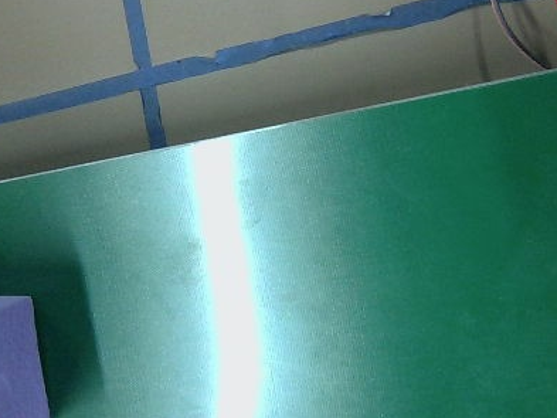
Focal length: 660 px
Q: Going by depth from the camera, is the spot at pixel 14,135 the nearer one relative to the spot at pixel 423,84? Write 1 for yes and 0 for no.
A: 0
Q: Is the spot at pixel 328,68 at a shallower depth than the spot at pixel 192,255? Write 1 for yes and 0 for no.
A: 0
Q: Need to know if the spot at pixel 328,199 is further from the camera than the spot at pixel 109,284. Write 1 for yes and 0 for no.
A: 0
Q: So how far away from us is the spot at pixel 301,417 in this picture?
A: About 25.0 cm.
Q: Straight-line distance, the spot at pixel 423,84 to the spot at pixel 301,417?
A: About 15.0 cm.
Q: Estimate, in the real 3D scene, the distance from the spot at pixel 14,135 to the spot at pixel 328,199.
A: About 22.4 cm.
